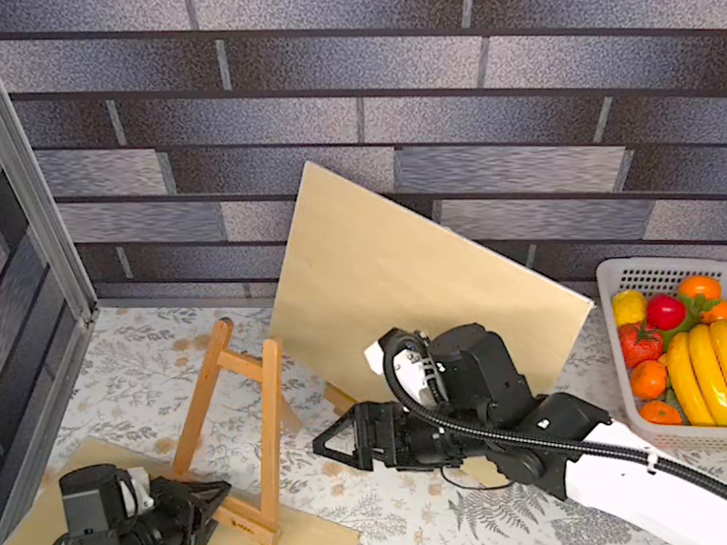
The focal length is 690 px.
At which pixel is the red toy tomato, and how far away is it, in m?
(638, 348), 1.092 m
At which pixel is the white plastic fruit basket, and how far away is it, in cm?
(699, 354), 102.7 cm
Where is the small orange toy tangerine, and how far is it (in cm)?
(650, 378), 105.9 cm
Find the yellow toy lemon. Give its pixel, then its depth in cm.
(628, 307), 113.7 cm
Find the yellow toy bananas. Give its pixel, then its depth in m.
(715, 383), 1.004 m
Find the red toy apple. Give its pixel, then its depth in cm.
(665, 312), 109.7 cm
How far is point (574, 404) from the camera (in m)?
0.60
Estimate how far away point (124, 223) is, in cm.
114.8
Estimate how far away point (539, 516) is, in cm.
97.3
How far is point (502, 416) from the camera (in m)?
0.61
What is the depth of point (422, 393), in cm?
71.4
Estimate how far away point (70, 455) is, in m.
1.03
